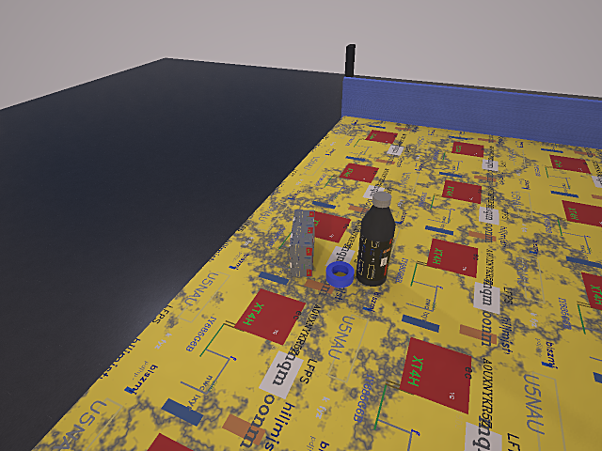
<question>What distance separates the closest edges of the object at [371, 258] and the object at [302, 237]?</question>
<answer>8 cm</answer>
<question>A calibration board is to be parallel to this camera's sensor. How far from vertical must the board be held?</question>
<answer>37 deg</answer>
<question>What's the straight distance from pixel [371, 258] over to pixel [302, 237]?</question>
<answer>13 cm</answer>
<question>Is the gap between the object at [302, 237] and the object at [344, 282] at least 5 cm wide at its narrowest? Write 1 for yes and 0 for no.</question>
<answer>0</answer>
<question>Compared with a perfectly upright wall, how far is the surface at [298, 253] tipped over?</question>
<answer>0 deg</answer>
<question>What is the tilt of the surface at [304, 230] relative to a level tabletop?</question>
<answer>0 deg</answer>
